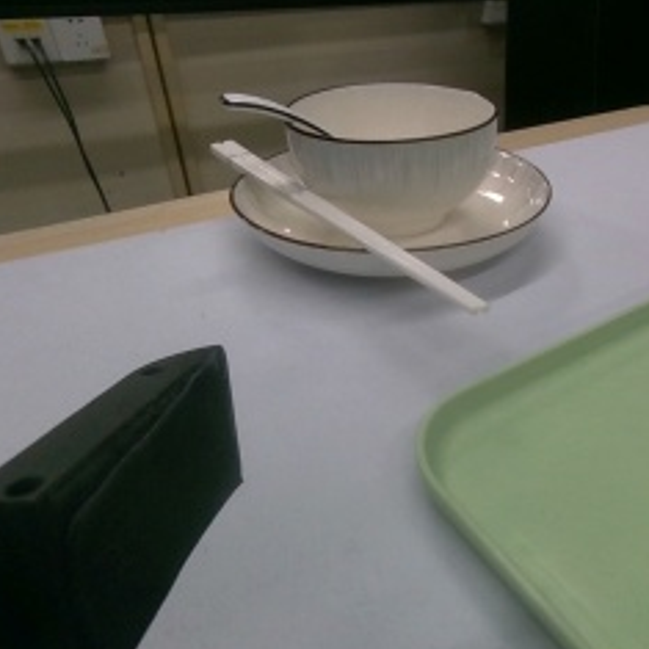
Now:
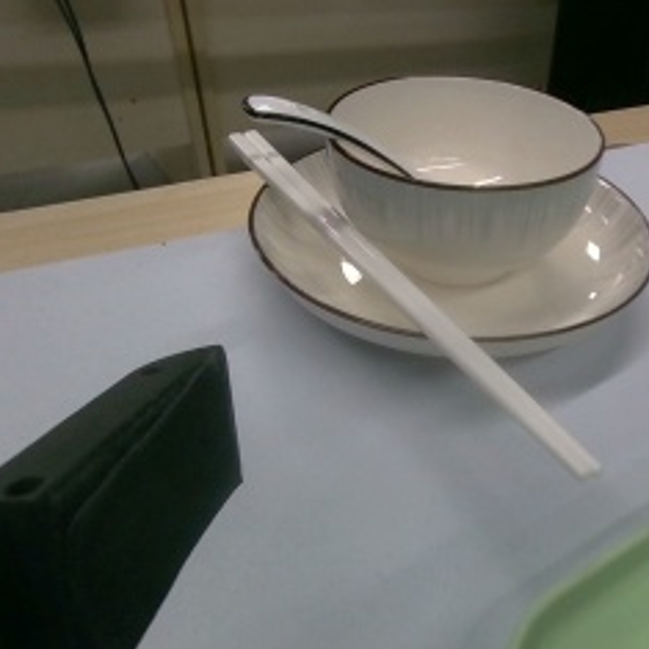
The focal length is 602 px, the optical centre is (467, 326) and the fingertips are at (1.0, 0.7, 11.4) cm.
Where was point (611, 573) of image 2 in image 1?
[504, 382]
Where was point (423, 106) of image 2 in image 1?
[364, 105]
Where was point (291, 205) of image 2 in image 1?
[261, 184]
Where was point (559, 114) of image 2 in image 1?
[465, 100]
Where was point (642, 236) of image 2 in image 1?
[536, 183]
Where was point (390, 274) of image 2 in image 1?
[340, 217]
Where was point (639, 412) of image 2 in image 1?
[542, 305]
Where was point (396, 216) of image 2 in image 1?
[339, 174]
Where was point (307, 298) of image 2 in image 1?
[276, 236]
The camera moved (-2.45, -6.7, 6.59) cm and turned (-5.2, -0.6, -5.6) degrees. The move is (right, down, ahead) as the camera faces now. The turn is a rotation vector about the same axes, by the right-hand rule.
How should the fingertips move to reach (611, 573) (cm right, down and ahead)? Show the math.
Same point in image 1: (504, 382)
Lens distortion: small
Without the rotation = (504, 382) rotated by (5.2, 0.6, 5.6) degrees = (507, 331)
Disparity in y = 331 − 573 = -242 px
Pixels from centre = 331 − 326 = 5 px
Depth = (focal length × move down − pixels from centre × move ahead) / disparity = (602 × (-6.7) − 5 × 6.59) / (-242) = (-4033.4 − 32.95) / (-242) = -4066.35 / (-242) = 16.8 cm
Right of the camera = (x − centre x) × depth / focal length = (611 − 467) × 16.8 / 602 = 4.0 cm
Down from the camera = (y − centre y) × depth / focal length = (573 − 326) × 16.8 / 602 = 6.9 cm
Offset = (right, down, depth) − fingertips = (4.0, 6.9, 16.8) − (1.0, 0.7, 11.4) = (3.0, 6.2, 5.4) cm
Would the fingertips close on that exact spot? no
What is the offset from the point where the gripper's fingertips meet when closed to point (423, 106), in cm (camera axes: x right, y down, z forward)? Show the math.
Same point in image 1: (364, 105)
Lens distortion: small
Without the rotation = (364, 105) rotated by (5.2, 0.6, 5.6) degrees = (392, 32)
Disparity in y = 32 − 106 = -74 px
Pixels from centre = 32 − 326 = -294 px
Depth = (focal length × move down − pixels from centre × move ahead) / disparity = (602 × (-6.7) − (-294) × 6.59) / (-74) = (-4033.4 − (-1937.46)) / (-74) = -2095.94 / (-74) = 28.3 cm
Right of the camera = (x − centre x) × depth / focal length = (423 − 467) × 28.3 / 602 = -2.1 cm
Down from the camera = (y − centre y) × depth / focal length = (106 − 326) × 28.3 / 602 = -10.3 cm
Offset = (right, down, depth) − fingertips = (-2.1, -10.3, 28.3) − (1.0, 0.7, 11.4) = (-3.1, -11.0, 16.9) cm
Would the fingertips close on that exact spot? no
